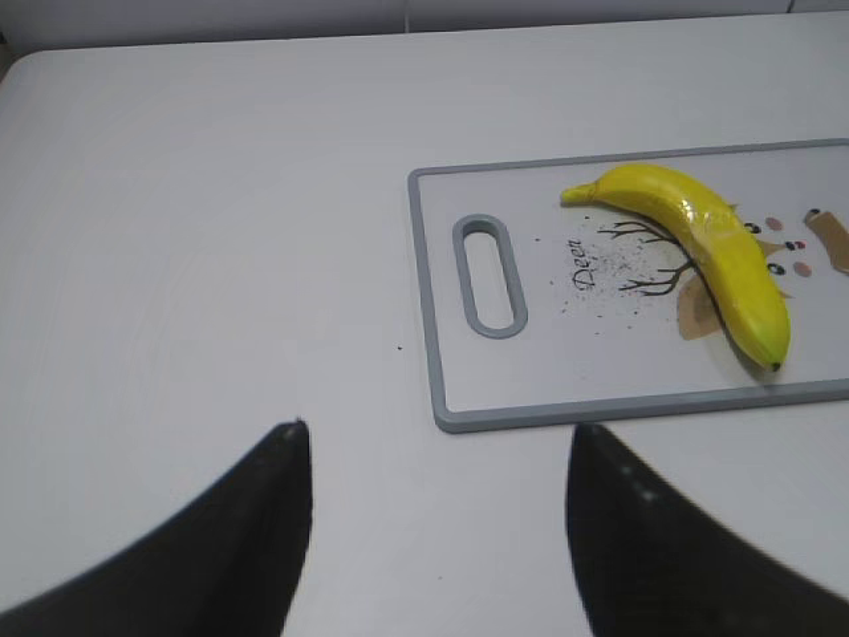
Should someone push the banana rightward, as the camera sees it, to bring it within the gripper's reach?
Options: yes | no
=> no
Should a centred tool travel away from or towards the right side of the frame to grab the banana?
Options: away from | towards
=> towards
